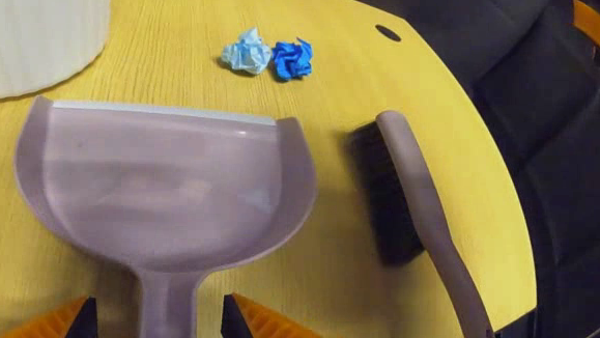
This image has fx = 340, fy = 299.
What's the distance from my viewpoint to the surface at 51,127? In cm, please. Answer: Estimated at 17.7 cm.
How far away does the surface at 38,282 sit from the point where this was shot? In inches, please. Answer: Close to 5.1 in.
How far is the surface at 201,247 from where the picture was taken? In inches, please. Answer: It's roughly 7.4 in from the lens.
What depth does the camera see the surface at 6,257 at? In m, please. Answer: Looks like 0.125 m.
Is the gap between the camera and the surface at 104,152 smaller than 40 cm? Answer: yep
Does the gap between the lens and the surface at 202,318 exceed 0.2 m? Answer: nope
